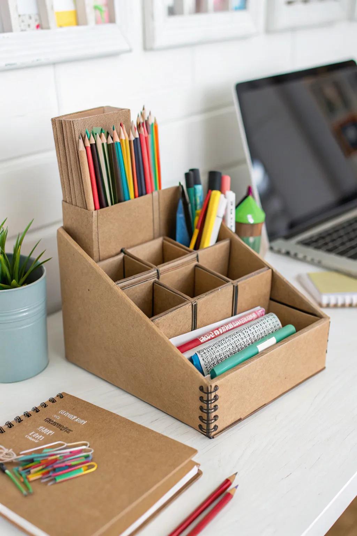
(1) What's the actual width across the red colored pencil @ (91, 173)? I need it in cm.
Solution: Around 0.7 cm across.
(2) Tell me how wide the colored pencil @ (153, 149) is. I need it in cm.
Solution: Approximately 0.6 cm.
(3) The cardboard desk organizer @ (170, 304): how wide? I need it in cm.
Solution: Close to 23.8 cm.
